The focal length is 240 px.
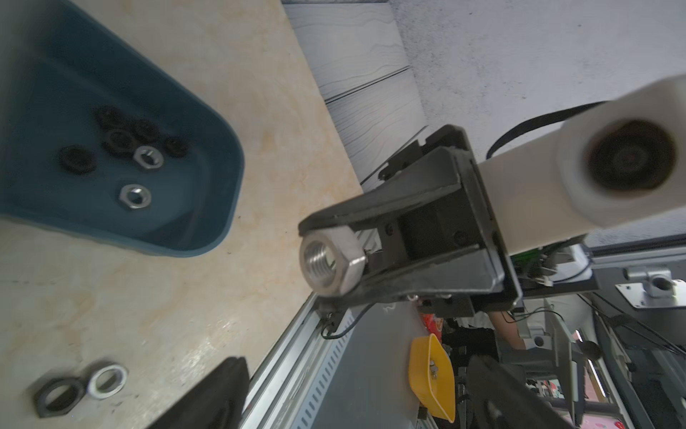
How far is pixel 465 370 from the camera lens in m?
1.245

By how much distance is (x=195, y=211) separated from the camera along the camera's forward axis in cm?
29.2

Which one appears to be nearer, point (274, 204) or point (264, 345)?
point (264, 345)

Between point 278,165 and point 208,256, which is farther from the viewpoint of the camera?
point 278,165

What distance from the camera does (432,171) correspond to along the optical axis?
0.107 m

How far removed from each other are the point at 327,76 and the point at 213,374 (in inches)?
27.35

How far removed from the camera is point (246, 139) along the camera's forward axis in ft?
1.258

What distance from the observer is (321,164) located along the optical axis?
0.549m

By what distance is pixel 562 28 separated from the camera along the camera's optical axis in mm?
460

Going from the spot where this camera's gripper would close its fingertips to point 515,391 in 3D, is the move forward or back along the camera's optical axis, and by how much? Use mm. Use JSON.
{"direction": "back", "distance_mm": 24}

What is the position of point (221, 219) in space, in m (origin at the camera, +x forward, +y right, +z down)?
(0.266, -0.144, -0.008)

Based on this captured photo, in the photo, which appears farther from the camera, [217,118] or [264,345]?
[264,345]

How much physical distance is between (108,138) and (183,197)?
0.260 ft

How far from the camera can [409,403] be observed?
0.662 meters

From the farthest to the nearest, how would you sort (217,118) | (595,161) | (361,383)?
(361,383), (217,118), (595,161)

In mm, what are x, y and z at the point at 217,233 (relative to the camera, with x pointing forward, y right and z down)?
(254, -143, 6)

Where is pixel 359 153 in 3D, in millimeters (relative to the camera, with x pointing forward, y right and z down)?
(724, 26, -209)

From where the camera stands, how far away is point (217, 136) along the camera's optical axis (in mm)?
289

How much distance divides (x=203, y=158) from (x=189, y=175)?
28mm

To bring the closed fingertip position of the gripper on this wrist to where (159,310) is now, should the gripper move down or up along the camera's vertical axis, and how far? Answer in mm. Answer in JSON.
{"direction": "down", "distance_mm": 30}

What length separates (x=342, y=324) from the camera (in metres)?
0.487

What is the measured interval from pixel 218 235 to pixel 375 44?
0.561 metres

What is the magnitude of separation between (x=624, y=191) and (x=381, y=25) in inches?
25.08

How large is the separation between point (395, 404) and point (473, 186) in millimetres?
652

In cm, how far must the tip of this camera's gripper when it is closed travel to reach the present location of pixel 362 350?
48.4

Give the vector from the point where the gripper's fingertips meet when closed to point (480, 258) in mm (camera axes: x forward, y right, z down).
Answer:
(10, 56, -38)

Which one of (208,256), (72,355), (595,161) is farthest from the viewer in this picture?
(208,256)
